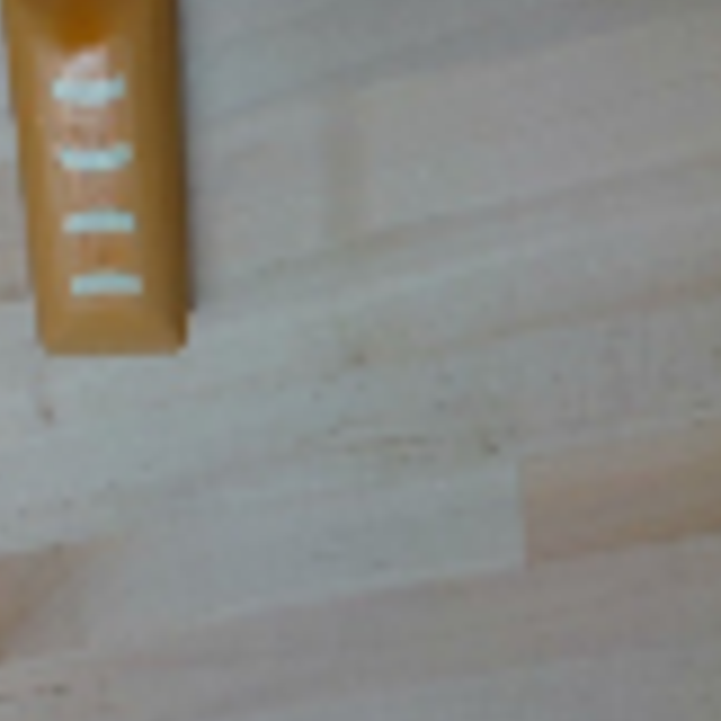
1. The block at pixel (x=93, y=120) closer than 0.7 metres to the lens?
Yes.
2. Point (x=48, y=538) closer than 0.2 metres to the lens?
No.
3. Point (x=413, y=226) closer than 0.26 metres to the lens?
No.
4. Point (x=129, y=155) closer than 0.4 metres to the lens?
Yes.
